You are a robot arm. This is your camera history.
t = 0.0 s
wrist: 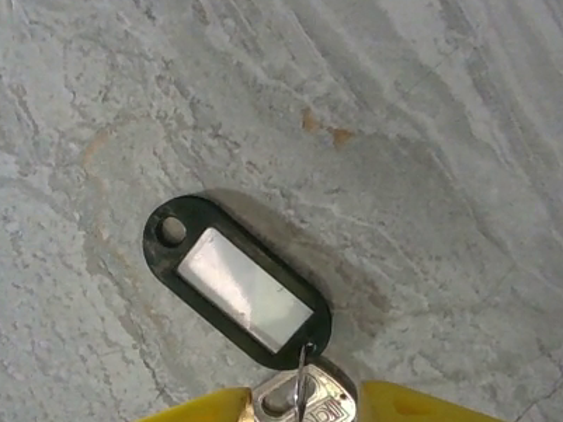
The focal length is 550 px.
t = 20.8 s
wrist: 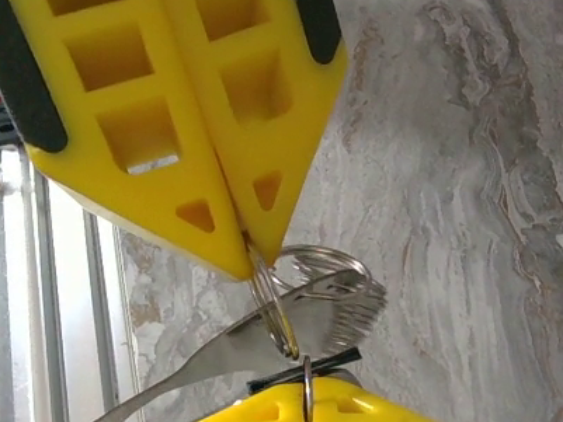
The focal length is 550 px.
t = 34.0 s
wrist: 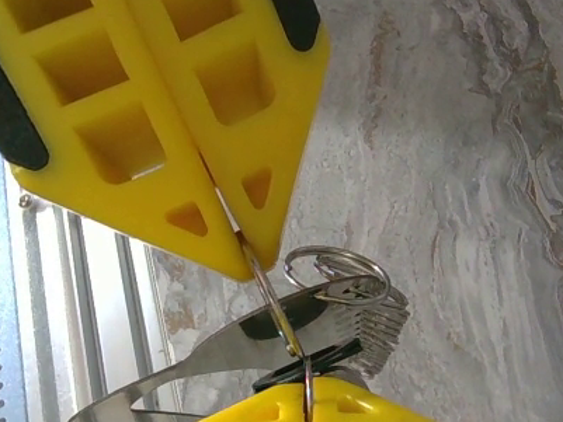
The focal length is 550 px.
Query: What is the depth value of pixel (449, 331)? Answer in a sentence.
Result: The range from the camera to pixel (449, 331) is 13.2 inches.
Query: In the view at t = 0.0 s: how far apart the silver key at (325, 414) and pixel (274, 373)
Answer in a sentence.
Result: distance from the silver key at (325, 414) to pixel (274, 373) is roughly 0.6 inches
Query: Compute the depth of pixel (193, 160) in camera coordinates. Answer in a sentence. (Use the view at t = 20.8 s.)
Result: Along the camera's viewing axis, pixel (193, 160) is 3.3 inches out.
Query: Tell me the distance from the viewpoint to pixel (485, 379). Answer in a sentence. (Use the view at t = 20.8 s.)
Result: The scene depth at pixel (485, 379) is 12.9 inches.
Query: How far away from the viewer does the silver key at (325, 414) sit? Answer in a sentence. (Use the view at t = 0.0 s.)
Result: The camera is separated from the silver key at (325, 414) by 5.1 inches.
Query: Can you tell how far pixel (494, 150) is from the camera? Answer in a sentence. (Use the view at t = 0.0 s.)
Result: The distance between the lens and pixel (494, 150) is 4.3 inches.
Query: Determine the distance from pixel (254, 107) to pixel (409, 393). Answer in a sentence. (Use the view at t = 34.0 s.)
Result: The distance of pixel (254, 107) from pixel (409, 393) is about 10.8 inches.
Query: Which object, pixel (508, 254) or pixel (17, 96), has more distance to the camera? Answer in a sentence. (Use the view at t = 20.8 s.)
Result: Of pixel (508, 254) and pixel (17, 96), the more distant from the viewpoint is pixel (508, 254).
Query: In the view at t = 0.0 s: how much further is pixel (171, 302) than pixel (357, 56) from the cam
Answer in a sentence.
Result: The extra depth of pixel (171, 302) over pixel (357, 56) is 0.8 inches.
